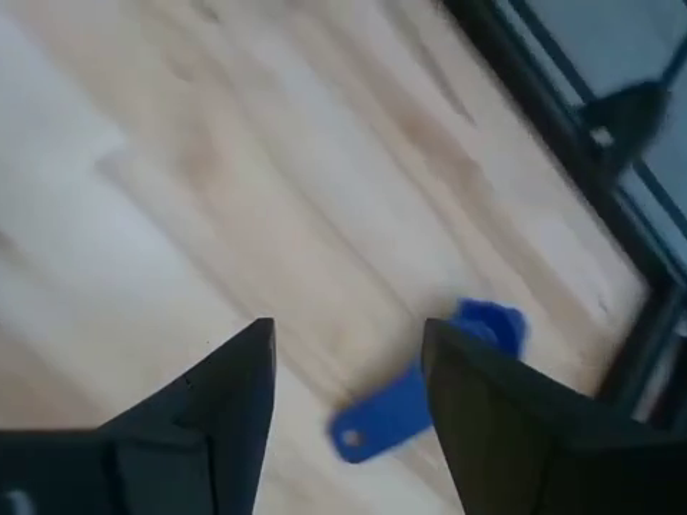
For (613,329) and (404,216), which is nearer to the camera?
(404,216)

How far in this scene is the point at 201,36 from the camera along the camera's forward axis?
0.801 feet

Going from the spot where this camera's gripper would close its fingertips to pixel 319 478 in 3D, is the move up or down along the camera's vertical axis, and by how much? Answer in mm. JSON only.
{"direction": "down", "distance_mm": 96}

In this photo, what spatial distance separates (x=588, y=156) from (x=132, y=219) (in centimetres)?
30.7

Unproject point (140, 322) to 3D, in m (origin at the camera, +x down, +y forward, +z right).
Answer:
(0.030, 0.209, -0.094)

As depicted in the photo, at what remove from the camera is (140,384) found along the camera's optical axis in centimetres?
20.5

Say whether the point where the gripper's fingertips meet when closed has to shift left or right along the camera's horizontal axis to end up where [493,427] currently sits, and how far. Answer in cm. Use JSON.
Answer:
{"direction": "right", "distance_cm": 2.2}

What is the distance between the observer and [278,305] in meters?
0.244

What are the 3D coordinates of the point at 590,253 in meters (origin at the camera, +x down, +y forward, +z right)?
(-0.003, 0.373, 0.189)

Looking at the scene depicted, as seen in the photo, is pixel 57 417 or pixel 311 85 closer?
pixel 57 417

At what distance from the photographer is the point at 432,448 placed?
0.280 m

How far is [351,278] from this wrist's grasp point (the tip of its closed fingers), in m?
0.159

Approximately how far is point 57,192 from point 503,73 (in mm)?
295

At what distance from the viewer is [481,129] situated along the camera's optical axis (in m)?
0.335

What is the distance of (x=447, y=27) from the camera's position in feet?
1.098

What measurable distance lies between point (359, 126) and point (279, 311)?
124 millimetres

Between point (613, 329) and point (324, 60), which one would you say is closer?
point (324, 60)

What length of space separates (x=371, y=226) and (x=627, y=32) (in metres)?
0.305

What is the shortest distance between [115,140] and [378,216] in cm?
15.1

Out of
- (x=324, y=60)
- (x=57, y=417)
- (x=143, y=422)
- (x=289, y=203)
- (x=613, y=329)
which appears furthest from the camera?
(x=613, y=329)

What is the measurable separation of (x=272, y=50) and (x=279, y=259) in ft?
0.397

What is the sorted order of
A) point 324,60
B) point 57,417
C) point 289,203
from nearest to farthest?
point 57,417, point 289,203, point 324,60

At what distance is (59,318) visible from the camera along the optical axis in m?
0.194

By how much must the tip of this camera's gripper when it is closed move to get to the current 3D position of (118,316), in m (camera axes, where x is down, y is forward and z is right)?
(0.008, 0.096, -0.105)

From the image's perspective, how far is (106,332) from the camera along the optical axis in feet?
0.661

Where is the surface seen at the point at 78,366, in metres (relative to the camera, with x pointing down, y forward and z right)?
(0.048, 0.193, -0.116)

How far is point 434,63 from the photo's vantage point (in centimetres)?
32.3
